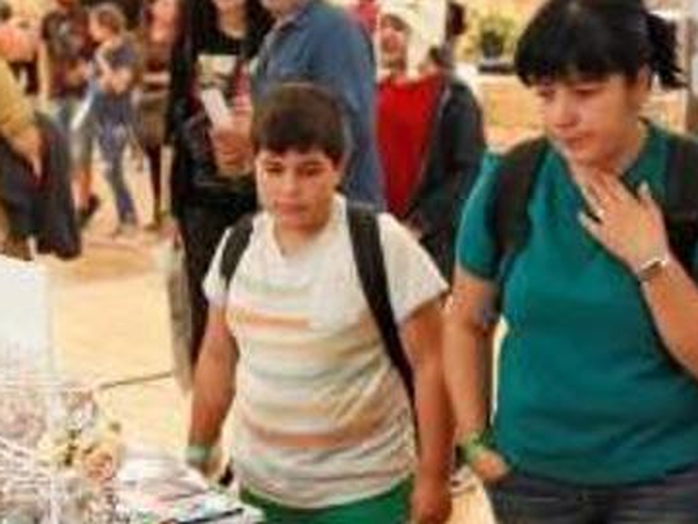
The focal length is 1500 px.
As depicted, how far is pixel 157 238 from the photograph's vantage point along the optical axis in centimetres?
909

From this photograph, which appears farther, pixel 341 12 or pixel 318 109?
pixel 341 12

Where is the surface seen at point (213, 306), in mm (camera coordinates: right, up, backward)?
(-237, -78, -2626)

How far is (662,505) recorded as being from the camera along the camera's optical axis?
2121 millimetres

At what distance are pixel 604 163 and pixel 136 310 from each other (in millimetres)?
5596

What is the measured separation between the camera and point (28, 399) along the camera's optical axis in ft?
5.34

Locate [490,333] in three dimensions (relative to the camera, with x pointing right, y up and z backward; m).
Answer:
(0.22, -0.11, -2.35)

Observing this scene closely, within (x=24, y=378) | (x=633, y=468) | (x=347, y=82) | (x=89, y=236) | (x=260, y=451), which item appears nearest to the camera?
(x=24, y=378)

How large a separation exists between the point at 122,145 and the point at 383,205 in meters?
6.02

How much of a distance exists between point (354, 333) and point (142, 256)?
657cm

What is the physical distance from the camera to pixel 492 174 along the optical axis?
7.24ft

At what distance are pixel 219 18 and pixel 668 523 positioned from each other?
105 inches

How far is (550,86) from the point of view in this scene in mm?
2029

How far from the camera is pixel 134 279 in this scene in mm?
8232

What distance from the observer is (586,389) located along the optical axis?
2.13 m

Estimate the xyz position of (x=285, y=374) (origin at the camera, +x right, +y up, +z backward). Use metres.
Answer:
(-0.11, -0.18, -2.47)

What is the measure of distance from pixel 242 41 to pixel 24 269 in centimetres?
297

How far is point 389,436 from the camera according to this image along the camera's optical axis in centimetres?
252

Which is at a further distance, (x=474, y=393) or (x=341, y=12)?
(x=341, y=12)

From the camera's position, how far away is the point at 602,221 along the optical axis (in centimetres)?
203

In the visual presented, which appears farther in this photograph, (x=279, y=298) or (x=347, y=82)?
(x=347, y=82)

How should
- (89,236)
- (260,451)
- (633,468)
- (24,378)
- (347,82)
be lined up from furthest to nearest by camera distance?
1. (89,236)
2. (347,82)
3. (260,451)
4. (633,468)
5. (24,378)

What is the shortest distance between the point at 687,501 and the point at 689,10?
5.03 meters
